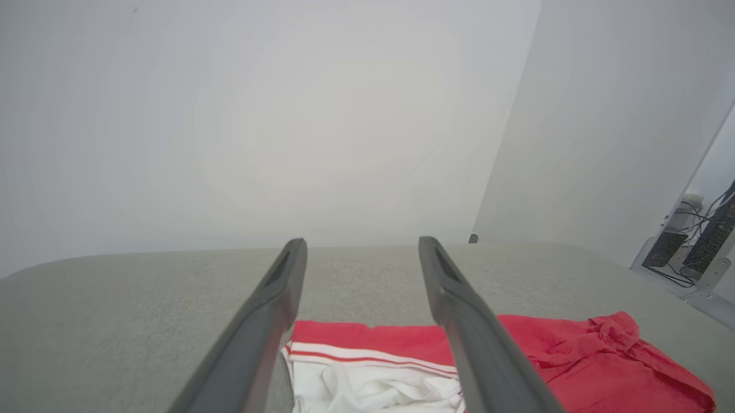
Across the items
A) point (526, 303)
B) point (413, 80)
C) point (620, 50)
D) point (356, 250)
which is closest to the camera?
point (526, 303)

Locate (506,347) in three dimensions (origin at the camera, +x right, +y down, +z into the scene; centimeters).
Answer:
(3.1, 2.9, 6.2)

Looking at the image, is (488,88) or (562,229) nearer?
(488,88)

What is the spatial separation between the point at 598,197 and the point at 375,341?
1.08 metres

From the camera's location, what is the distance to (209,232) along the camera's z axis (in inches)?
24.69

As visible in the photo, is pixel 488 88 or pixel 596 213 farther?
pixel 596 213

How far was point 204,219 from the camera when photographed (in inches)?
24.12

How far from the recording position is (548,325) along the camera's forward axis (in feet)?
1.10

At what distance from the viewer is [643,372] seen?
28.5cm

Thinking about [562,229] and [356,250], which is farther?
[562,229]

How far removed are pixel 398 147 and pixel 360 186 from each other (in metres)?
0.13

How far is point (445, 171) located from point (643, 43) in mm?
713

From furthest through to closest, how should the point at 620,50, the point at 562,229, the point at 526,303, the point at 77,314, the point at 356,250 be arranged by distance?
the point at 562,229, the point at 620,50, the point at 356,250, the point at 526,303, the point at 77,314

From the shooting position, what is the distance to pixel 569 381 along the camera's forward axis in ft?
0.88

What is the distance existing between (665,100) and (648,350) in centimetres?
102.4

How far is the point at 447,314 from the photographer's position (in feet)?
0.25

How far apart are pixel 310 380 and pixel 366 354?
0.06 m

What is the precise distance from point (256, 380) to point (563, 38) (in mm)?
959

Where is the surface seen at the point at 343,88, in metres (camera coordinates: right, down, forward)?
(-0.054, -0.268, 0.576)

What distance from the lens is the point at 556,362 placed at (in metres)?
0.28

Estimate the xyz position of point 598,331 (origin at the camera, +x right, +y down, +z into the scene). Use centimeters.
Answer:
(27.8, 13.9, 33.2)

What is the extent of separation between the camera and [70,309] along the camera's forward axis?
0.972 feet

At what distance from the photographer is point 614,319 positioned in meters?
0.35
